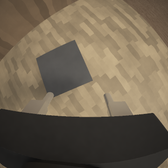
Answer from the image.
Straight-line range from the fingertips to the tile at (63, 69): 10.4 centimetres.
